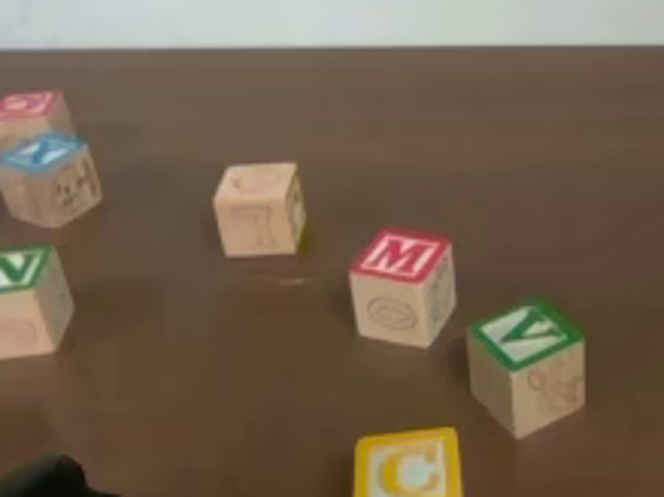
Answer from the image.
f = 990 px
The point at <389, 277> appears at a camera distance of 37.5 cm.
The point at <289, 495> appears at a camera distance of 33.7 cm.
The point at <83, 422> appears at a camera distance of 38.5 cm.
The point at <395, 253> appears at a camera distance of 38.5 cm.
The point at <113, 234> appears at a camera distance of 48.7 cm.
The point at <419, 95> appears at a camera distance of 57.2 cm.
